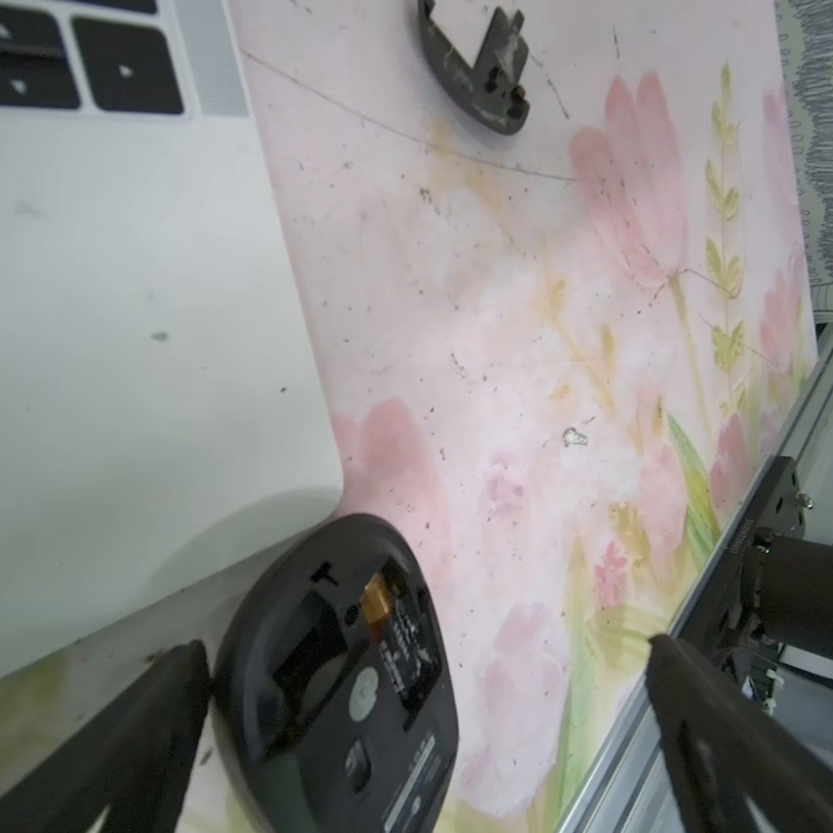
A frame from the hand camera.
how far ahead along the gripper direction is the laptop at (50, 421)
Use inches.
0.6 inches
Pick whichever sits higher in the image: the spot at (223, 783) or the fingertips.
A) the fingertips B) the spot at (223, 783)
A
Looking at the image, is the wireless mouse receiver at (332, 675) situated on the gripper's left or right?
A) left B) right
A
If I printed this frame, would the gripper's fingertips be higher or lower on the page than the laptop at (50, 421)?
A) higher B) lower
B
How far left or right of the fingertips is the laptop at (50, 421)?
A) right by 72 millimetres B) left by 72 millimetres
B
